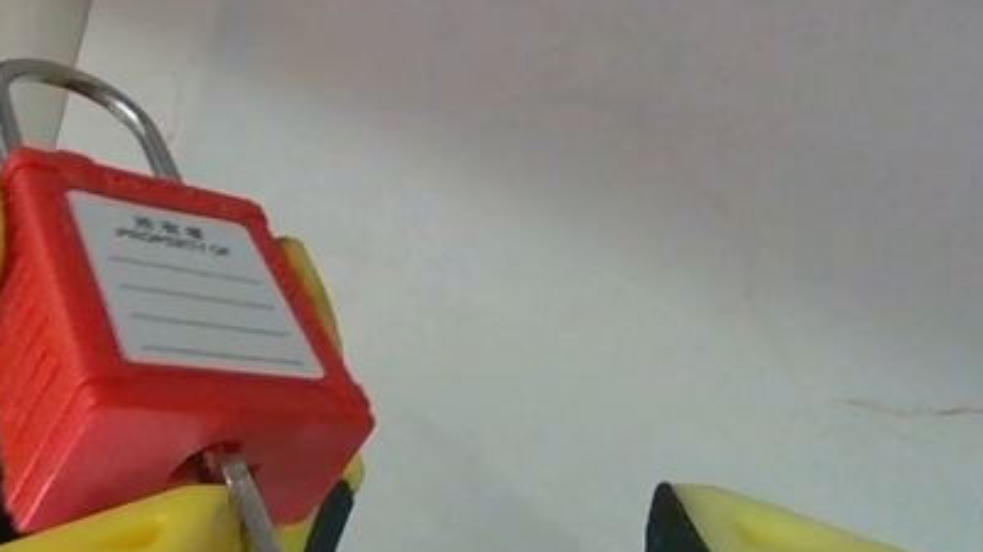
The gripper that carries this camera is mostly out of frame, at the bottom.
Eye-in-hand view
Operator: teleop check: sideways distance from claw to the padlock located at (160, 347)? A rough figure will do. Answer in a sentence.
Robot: The left-right offset of the padlock located at (160, 347) with respect to the end effector is 3 cm to the left.
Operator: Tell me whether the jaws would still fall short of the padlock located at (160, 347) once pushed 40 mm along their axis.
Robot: No.
